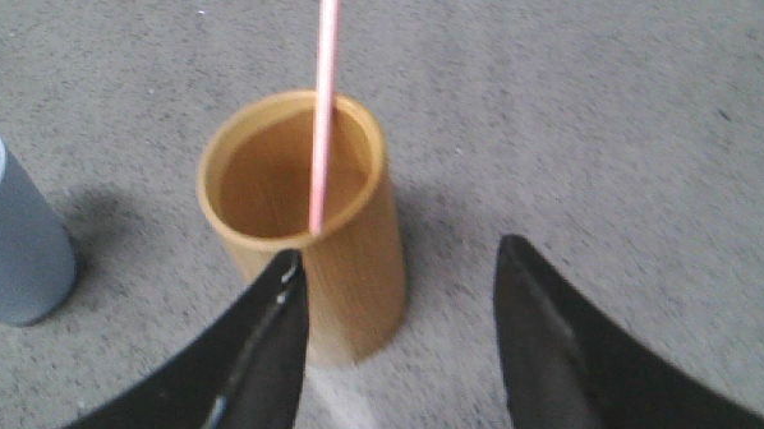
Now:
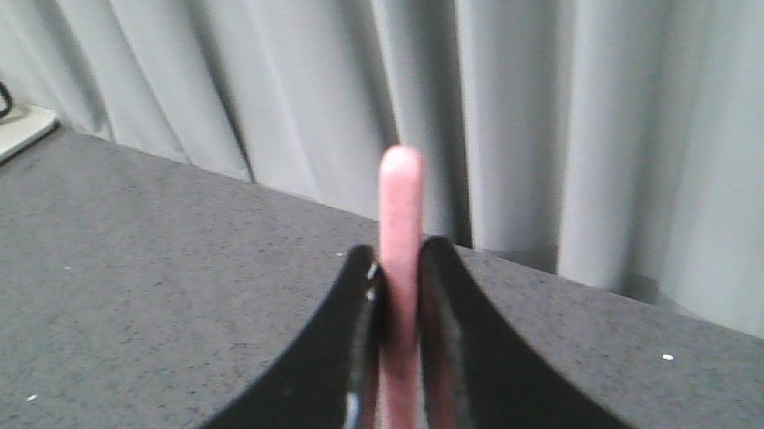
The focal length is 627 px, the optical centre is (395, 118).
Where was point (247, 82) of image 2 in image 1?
out of view
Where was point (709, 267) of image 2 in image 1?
out of view
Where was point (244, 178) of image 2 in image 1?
out of view
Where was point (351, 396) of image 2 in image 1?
on the gripper
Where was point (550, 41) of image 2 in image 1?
out of view
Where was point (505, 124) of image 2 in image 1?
out of view
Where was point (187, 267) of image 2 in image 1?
out of view
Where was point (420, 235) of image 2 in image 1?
moved
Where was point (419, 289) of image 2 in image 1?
on the gripper
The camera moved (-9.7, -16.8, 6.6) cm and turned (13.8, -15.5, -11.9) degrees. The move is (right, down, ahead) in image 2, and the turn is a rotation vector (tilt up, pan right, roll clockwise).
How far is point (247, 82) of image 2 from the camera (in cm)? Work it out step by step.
Same point in image 1: out of view, so can't triangulate
Depth ≈ 66.0 cm
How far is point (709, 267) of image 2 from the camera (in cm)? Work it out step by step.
Same point in image 1: out of view, so can't triangulate
Depth ≈ 51.1 cm
